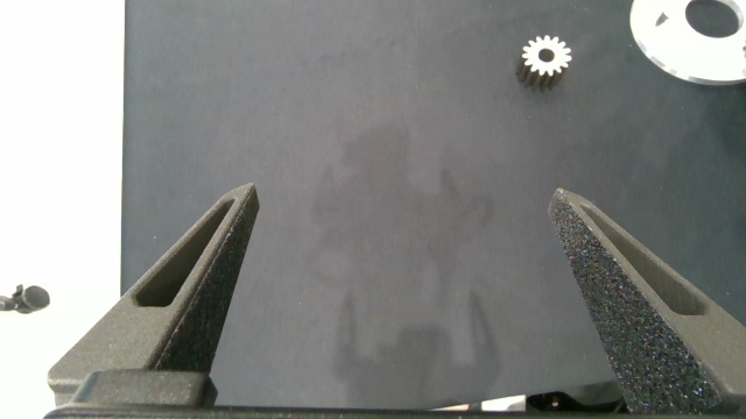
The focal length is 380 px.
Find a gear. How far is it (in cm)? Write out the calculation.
Pixel: (544, 58)
Edges: (537, 85), (551, 39)
Size in pixels = sqrt((551 - 537)^2 + (85 - 39)^2) = 48 px
True size: about 4.2 cm
Depth = focal length * true size / size in pixels = 380 * 4.2 / 48 = 33.2 cm
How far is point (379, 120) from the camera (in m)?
0.379
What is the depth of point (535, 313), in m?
0.318
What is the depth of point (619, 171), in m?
0.341
